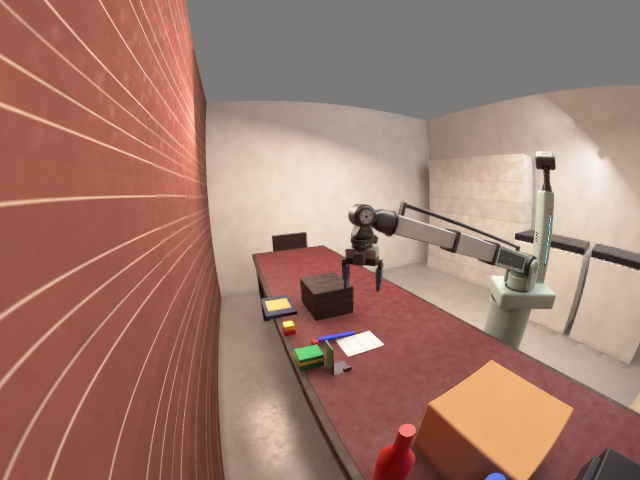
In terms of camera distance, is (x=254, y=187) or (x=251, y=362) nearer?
(x=251, y=362)

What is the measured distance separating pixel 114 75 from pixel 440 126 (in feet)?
14.66

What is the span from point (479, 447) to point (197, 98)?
2816 mm

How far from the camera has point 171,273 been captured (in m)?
1.01

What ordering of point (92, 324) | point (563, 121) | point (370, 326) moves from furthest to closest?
point (563, 121) > point (370, 326) > point (92, 324)

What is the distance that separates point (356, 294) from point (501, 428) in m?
1.11

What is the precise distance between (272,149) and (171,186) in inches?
85.14

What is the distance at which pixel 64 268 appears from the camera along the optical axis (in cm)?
26.3

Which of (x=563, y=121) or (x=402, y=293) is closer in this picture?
(x=402, y=293)

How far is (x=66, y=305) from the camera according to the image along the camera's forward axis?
251 mm

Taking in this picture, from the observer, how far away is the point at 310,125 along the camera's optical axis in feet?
10.45

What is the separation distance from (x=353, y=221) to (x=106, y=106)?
78.3 cm

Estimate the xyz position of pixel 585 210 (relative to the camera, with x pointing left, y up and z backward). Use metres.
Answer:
(-3.046, 0.338, -1.527)

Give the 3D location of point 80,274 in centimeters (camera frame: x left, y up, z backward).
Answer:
(49.0, -7.1, -31.5)

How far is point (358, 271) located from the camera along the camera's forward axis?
5.765 feet

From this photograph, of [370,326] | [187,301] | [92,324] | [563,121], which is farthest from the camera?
[563,121]

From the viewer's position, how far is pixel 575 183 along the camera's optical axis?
1.61 metres

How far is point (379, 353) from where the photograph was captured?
2.688ft

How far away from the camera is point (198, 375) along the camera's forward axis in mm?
1071

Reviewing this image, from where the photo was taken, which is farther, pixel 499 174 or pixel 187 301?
pixel 499 174

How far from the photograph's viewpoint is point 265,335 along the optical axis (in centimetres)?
223.7

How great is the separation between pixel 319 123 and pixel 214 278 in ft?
8.38

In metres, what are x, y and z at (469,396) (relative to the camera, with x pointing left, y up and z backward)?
(-0.319, -0.334, -0.368)
